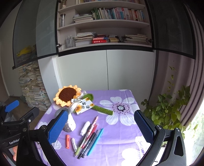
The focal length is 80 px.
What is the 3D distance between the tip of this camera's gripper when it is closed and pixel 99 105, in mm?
345

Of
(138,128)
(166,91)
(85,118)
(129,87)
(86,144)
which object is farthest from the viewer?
(129,87)

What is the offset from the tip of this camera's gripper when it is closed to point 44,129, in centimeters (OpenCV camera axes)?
(-6.2, 0.8, -7.1)

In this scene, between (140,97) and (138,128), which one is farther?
(140,97)

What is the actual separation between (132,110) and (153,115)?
7.82 inches

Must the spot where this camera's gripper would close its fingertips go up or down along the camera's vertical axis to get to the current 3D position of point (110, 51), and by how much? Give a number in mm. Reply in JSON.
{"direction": "up", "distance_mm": 369}

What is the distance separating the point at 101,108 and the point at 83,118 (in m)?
0.11

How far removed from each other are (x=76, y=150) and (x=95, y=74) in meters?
0.68

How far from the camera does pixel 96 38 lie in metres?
0.64

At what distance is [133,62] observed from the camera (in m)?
0.71

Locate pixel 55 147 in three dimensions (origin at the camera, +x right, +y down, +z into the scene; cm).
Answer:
(-19.1, 25.4, 21.4)

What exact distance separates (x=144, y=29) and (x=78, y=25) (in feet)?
2.53

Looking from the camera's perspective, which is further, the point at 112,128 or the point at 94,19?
the point at 94,19

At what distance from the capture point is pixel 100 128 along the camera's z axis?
325 mm

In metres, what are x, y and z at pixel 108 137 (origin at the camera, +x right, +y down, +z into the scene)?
(0.031, 0.205, 0.278)

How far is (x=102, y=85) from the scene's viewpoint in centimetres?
83.8

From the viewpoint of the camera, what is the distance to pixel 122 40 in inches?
30.48

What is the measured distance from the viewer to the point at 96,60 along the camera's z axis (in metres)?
0.72

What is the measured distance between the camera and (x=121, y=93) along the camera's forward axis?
0.57 metres

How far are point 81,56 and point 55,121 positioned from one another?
0.73 metres

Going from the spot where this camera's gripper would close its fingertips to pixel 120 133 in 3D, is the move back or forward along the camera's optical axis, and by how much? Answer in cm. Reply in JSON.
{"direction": "forward", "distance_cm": 15.7}

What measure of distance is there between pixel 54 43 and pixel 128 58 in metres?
0.78

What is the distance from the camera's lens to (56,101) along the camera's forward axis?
451 mm

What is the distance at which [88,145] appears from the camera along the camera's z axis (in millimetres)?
241

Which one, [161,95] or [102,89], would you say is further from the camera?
[102,89]

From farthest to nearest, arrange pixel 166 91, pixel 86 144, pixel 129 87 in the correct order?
1. pixel 129 87
2. pixel 166 91
3. pixel 86 144

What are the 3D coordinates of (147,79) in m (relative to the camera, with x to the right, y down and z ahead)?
(0.525, -0.087, 0.788)
